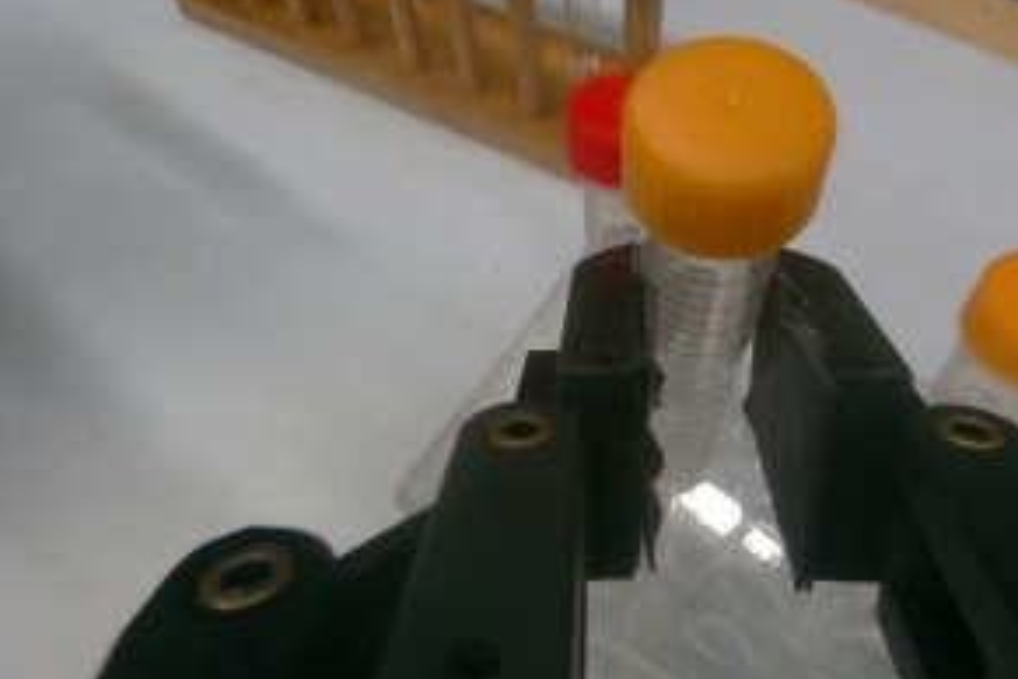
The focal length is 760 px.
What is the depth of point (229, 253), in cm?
27.1
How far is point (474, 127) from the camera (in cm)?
30.5
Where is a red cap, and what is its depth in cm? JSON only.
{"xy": [592, 110], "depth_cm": 13.0}
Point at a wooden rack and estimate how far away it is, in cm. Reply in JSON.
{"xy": [460, 57], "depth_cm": 29.0}
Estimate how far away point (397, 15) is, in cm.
29.3
